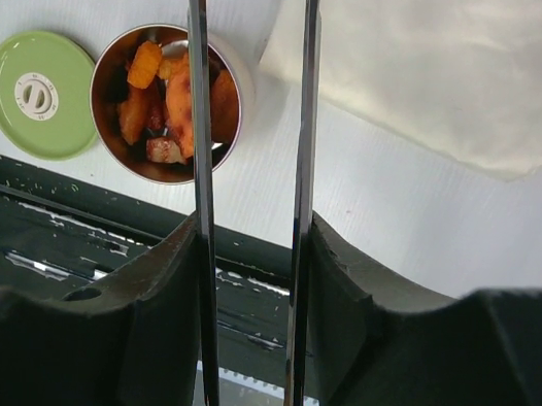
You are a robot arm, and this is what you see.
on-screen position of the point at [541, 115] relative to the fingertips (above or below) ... Above.
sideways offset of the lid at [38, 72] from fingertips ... 8 inches to the left.
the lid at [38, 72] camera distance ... 14 inches.
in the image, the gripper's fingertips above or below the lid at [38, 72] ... Below.
